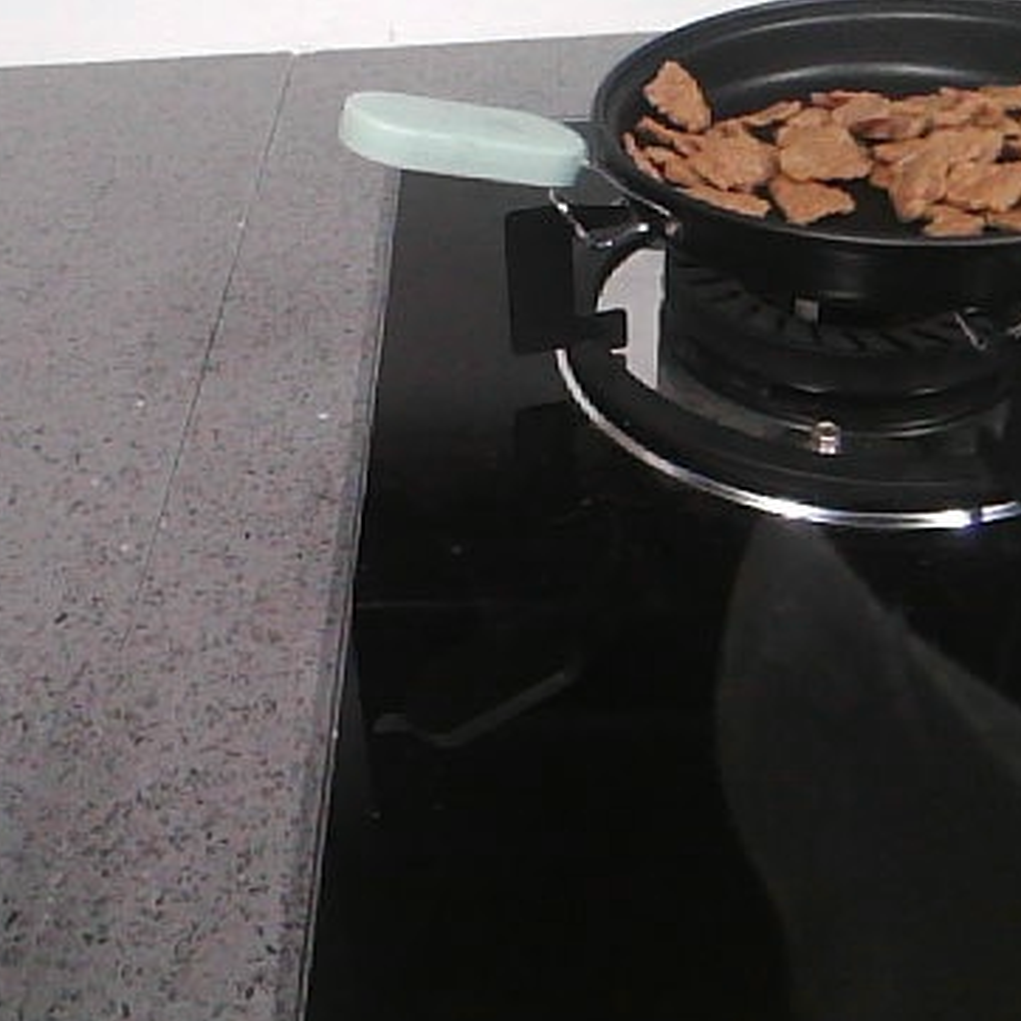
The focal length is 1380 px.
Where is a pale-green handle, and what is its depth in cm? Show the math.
Position in the image: (413, 133)
Edge pixels: (339, 122), (585, 157)
Apparent size = √((585 - 339)² + (157 - 122)²) = 248 px
Physical size ≈ 6.3 cm
Depth = focal length · physical size / apparent size = 1380 · 6.3 / 248 = 35.1 cm
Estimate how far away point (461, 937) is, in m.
0.285
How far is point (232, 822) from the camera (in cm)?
31.8
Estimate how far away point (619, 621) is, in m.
0.352
